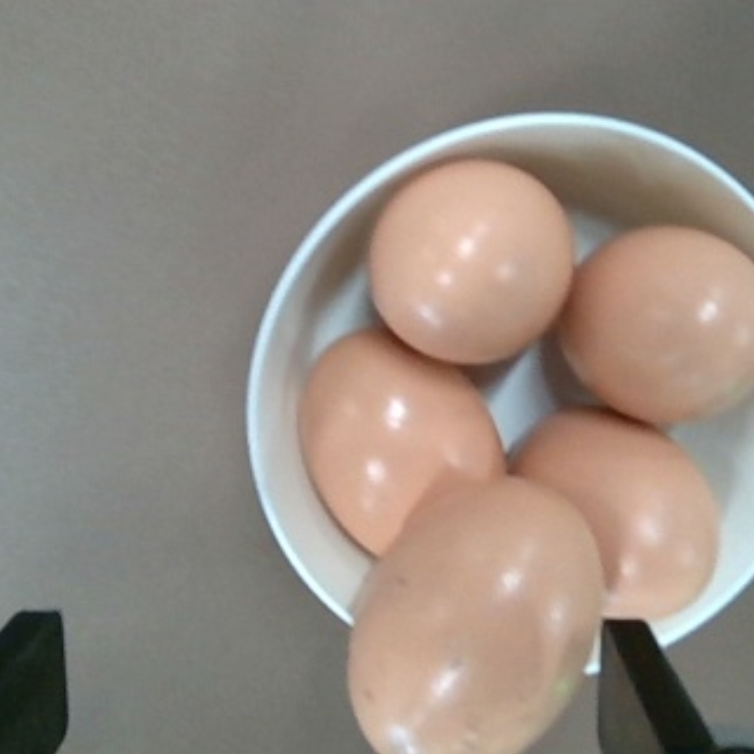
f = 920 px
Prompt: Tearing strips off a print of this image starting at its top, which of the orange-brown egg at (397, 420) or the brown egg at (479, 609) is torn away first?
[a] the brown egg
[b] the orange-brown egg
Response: b

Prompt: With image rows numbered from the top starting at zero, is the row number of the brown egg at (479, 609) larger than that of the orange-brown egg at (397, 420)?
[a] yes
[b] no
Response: a

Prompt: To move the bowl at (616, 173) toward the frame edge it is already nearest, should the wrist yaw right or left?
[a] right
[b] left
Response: b

